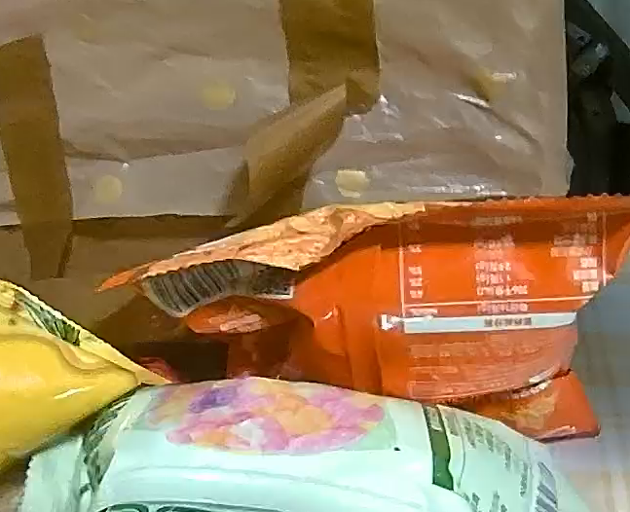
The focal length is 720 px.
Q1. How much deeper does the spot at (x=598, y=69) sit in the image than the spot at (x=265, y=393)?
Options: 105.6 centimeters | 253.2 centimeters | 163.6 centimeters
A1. 105.6 centimeters

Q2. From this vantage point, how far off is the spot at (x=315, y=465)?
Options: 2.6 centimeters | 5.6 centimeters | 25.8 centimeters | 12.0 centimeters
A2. 12.0 centimeters

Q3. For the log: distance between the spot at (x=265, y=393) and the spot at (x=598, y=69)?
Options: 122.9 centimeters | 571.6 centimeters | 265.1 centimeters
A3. 122.9 centimeters

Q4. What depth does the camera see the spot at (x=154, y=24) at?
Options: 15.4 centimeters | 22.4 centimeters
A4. 22.4 centimeters

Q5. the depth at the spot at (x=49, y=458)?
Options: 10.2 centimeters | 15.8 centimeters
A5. 15.8 centimeters

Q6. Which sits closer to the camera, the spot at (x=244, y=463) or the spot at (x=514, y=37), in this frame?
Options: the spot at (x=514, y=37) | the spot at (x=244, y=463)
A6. the spot at (x=244, y=463)

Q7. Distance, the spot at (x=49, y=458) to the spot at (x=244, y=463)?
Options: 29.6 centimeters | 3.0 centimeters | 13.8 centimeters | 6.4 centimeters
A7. 6.4 centimeters

